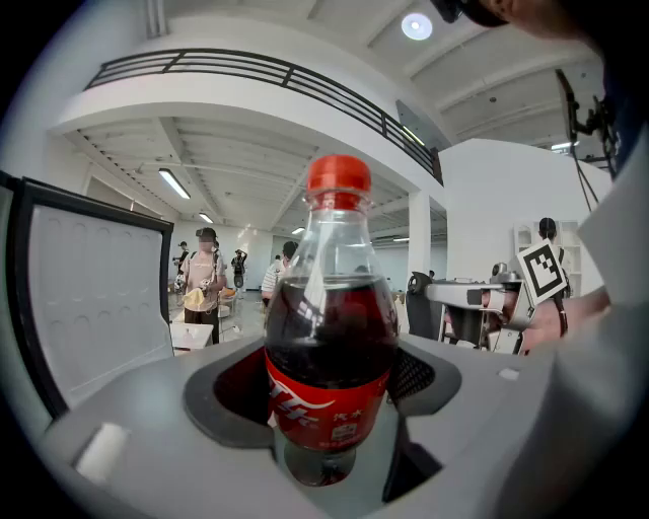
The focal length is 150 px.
Point to the cola bottle, then give the depth in m.
column 329, row 346, 0.06 m
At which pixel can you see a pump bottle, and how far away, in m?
There isn't a pump bottle in this view.
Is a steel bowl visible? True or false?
False.
